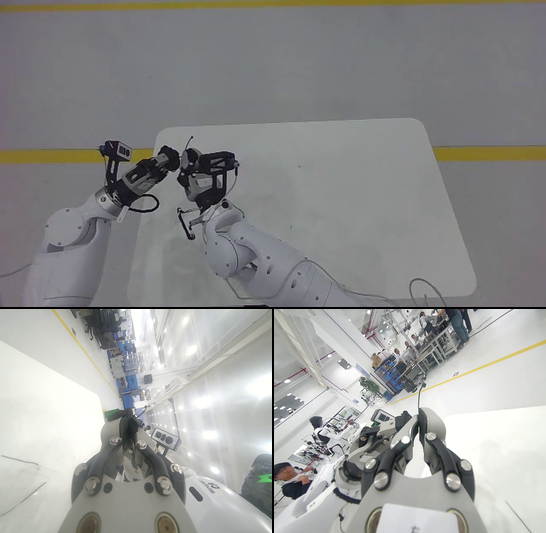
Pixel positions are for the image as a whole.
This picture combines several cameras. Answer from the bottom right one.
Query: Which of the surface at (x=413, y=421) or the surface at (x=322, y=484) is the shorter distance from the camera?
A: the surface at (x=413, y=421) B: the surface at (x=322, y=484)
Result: A
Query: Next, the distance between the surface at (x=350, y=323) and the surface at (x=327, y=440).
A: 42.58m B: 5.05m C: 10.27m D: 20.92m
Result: B
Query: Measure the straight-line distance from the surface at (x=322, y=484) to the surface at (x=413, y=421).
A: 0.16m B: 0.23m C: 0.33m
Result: B
